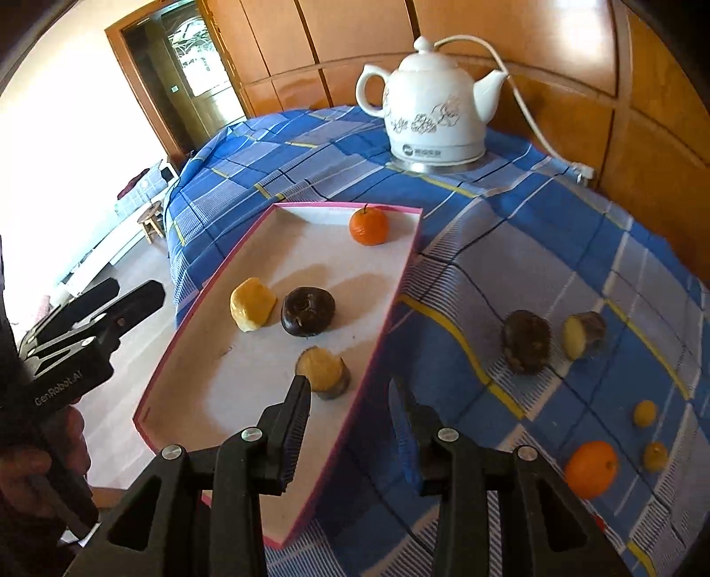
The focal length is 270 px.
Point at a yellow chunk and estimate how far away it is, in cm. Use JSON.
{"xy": [252, 304], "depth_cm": 23.4}
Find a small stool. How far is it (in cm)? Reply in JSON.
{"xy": [151, 220], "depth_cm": 152.1}
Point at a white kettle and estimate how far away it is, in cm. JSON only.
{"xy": [433, 107], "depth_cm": 25.8}
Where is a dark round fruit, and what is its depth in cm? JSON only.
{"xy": [307, 311], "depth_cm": 21.4}
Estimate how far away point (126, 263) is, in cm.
167.9
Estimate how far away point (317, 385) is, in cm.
17.6
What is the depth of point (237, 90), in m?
1.818
